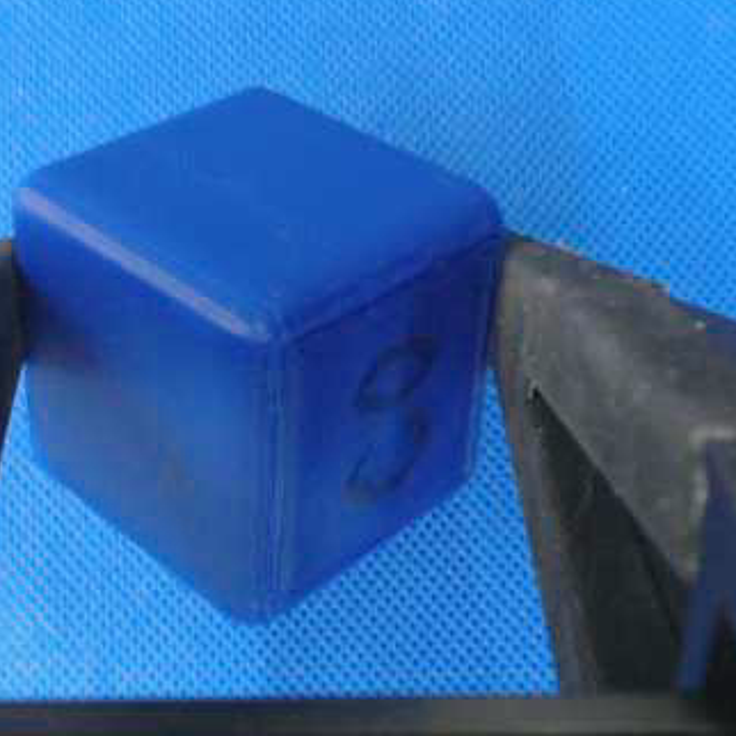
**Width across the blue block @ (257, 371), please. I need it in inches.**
Around 1.8 in across.

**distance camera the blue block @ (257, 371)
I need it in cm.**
About 12.7 cm.

